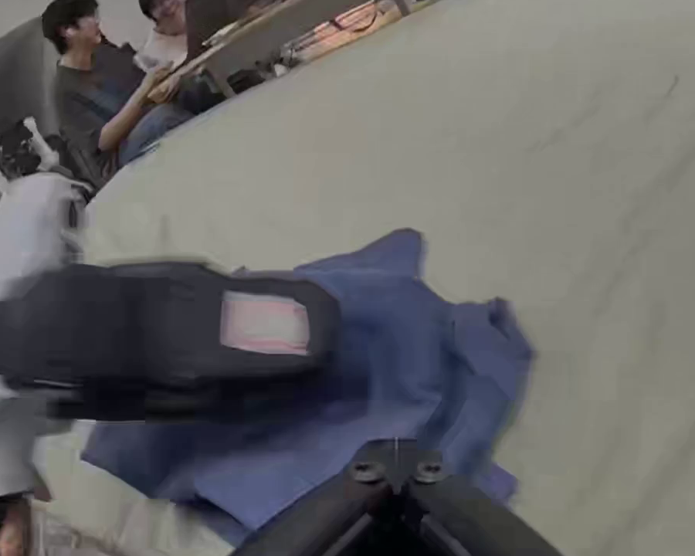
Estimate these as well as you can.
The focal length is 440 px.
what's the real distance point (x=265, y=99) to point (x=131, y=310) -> approximately 906 millimetres
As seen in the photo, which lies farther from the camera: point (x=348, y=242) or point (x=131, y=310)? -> point (x=348, y=242)
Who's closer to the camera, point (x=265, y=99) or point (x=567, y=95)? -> point (x=567, y=95)
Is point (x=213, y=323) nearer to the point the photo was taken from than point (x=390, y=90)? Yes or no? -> yes
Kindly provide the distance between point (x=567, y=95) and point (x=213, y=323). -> approximately 318 millimetres
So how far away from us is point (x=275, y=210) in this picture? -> approximately 423 millimetres
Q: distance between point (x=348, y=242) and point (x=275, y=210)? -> approximately 137 millimetres
